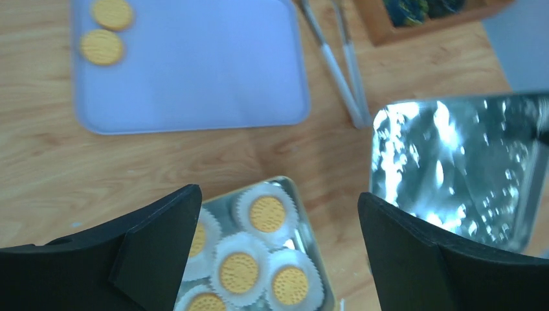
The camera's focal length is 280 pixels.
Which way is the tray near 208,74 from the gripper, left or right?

To center on the tray near 208,74, the arm must translate left.

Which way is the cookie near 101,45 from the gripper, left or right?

To center on the cookie near 101,45, the arm must translate left.

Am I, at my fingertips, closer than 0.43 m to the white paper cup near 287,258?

yes

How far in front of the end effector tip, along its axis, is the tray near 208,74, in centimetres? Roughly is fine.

Moving straight along its axis, the tool tip reaches the level of the tray near 208,74 after 26 cm.

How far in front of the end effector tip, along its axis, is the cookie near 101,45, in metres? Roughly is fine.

The remaining forward travel before the fingers are even with the cookie near 101,45 is 0.25 m.

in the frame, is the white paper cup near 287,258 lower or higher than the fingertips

The white paper cup near 287,258 is lower in the frame.

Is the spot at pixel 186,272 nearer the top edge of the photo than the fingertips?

No.

